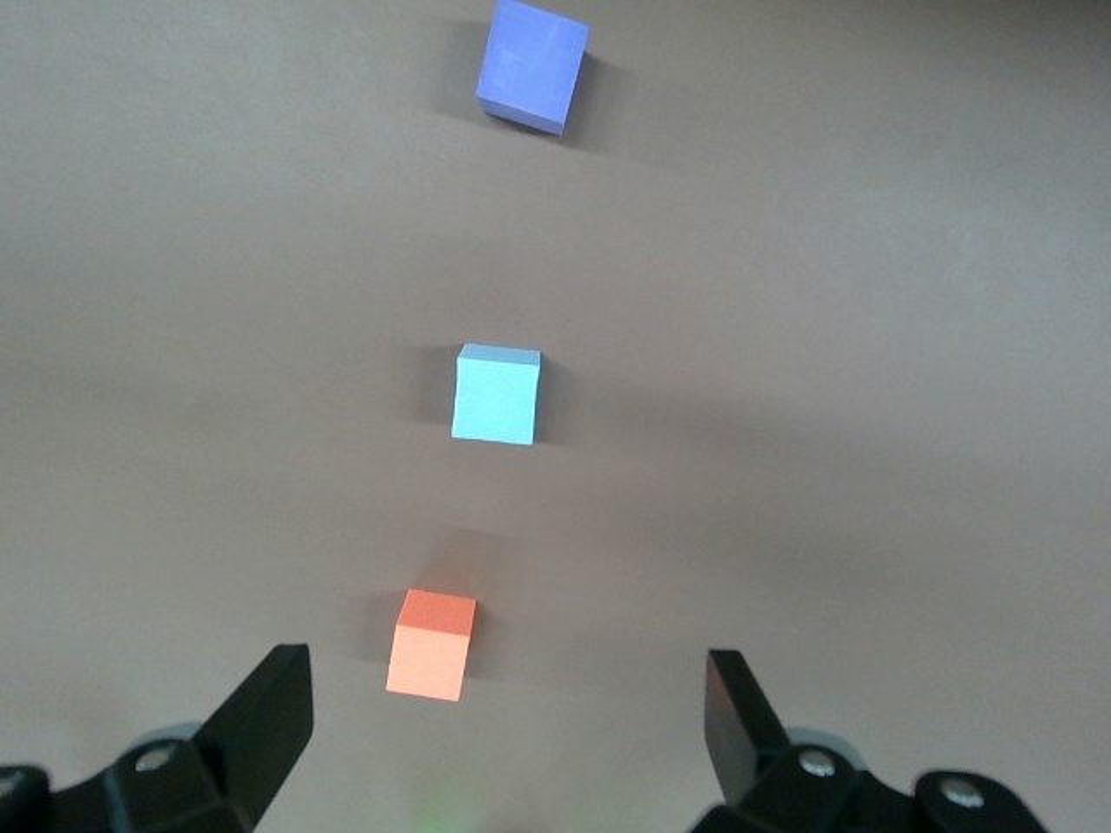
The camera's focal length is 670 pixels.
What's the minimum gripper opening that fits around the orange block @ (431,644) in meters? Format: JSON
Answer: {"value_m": 0.061}
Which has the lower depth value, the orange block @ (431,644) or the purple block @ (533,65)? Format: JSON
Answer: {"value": "purple block"}
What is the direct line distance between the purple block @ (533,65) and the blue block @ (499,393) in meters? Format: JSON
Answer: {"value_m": 0.215}
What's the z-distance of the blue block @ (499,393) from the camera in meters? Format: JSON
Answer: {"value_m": 0.478}
